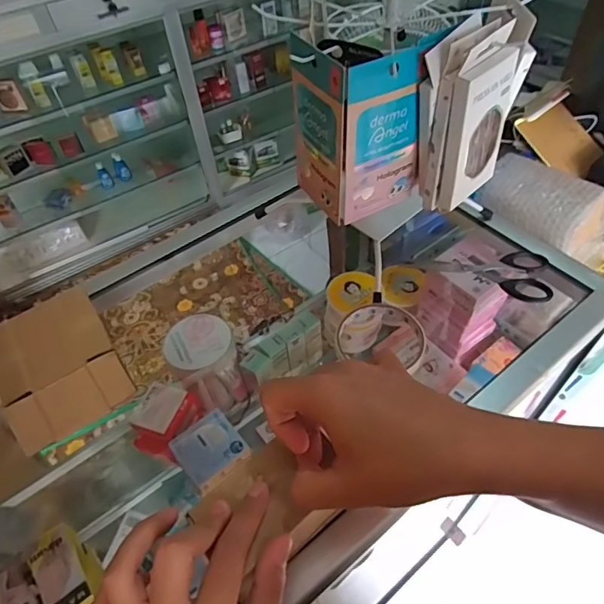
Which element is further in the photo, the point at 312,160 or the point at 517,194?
the point at 517,194

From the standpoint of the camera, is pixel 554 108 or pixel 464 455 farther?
pixel 554 108

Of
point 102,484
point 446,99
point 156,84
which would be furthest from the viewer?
point 156,84

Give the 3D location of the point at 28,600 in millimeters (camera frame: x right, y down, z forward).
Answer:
(-262, 287, 454)

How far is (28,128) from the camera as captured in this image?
4.971ft

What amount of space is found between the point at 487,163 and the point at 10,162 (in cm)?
163.0

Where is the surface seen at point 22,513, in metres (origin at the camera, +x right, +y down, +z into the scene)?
(-0.348, 0.264, 0.589)

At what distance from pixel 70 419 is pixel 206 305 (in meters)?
1.388

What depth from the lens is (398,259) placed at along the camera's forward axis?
773mm

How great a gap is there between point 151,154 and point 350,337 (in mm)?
1616

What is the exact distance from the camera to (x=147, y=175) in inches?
79.50

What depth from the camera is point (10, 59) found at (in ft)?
4.515

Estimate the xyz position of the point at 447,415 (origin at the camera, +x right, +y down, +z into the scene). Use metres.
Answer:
(0.076, 0.059, 0.244)

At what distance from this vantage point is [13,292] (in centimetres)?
172.5

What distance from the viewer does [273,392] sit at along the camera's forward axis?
0.943 ft

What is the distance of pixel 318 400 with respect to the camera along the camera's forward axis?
262 millimetres

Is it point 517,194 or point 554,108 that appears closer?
point 517,194

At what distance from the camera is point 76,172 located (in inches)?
66.33

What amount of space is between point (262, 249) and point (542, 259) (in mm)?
1553

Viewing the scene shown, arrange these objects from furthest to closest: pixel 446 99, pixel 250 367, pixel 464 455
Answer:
pixel 250 367 > pixel 446 99 > pixel 464 455

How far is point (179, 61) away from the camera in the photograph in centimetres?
158.7

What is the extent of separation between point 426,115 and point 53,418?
0.402 meters

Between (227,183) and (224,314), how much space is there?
0.685 meters
